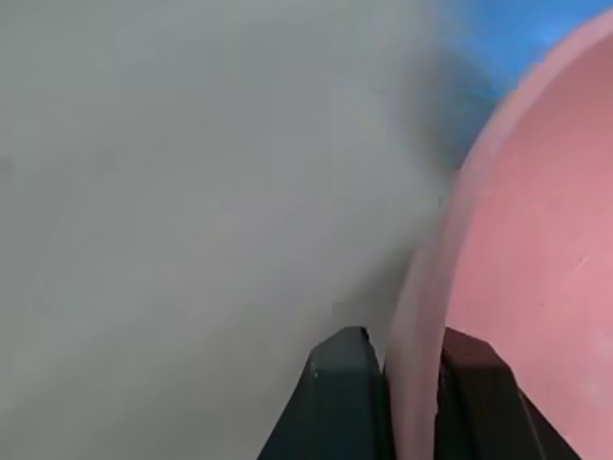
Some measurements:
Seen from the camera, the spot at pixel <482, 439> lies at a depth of 0.063 metres.
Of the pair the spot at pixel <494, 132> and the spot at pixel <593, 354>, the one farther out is the spot at pixel <593, 354>.
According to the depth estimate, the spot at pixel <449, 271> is 0.073 metres from the camera.
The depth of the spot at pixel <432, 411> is 0.068 metres.
